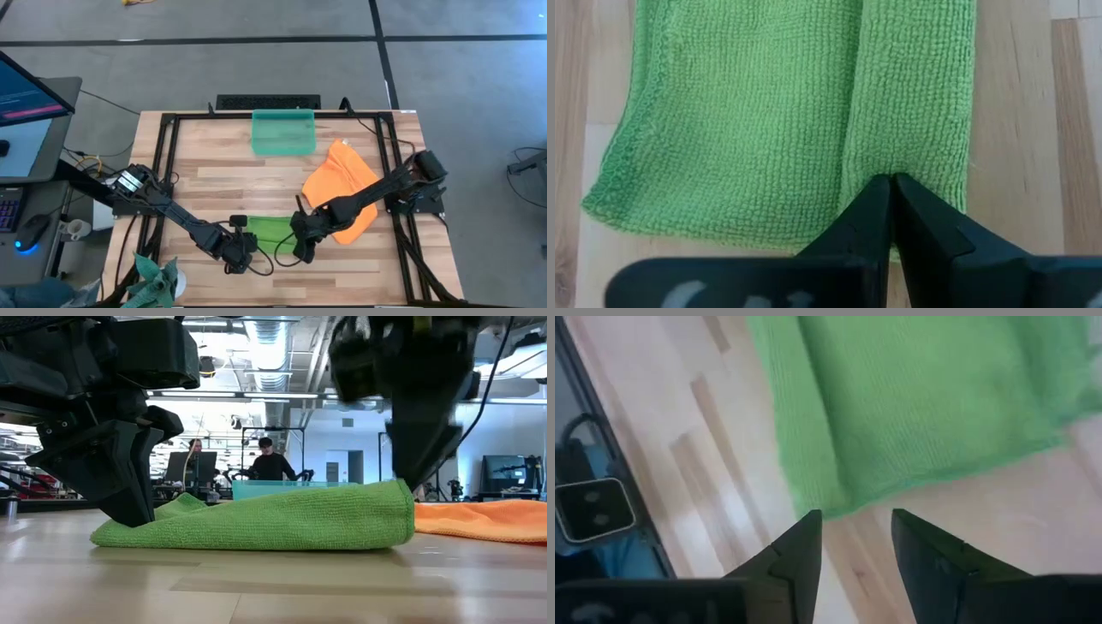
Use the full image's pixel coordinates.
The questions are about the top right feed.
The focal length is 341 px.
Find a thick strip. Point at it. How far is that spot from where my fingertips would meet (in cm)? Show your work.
Where the fingertips would meet: at (888, 190), depth ≈ 11.0 cm
Thick strip: at (915, 85), depth ≈ 10.5 cm
Forward = object depth - fingertip depth = 10.5 - 11.0 = -0.5 cm
Right of the fingertips ≈ 0.8 cm
Down from the fingertips ≈ -3.3 cm
Total distance = sqrt(forward^2 + right^2 + down^2) = sqrt((-0.5)^2 + 0.8^2 + (-3.3)^2) = 3.4 cm
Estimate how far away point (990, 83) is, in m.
0.11
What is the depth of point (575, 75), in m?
0.13
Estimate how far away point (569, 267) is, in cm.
12.8
